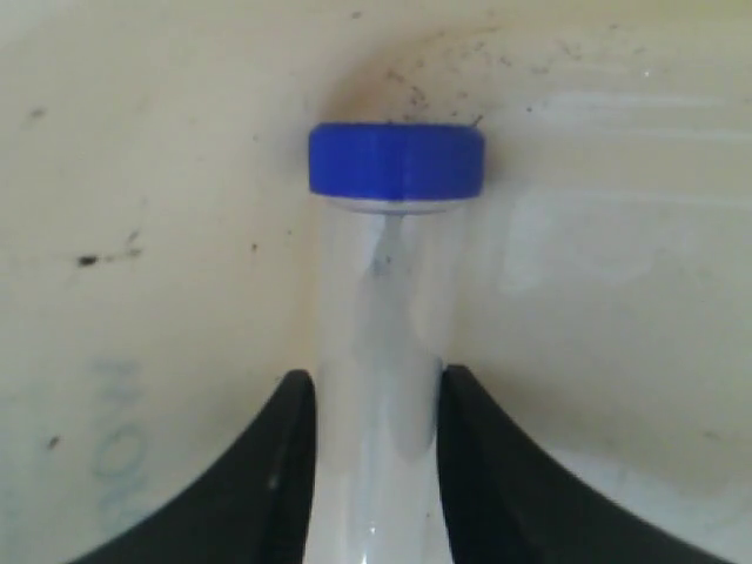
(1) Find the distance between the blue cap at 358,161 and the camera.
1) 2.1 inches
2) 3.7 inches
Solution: 2)
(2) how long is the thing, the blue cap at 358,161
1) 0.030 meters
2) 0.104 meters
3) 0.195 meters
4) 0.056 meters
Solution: 1)
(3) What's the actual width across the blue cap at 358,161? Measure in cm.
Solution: 1.2 centimeters
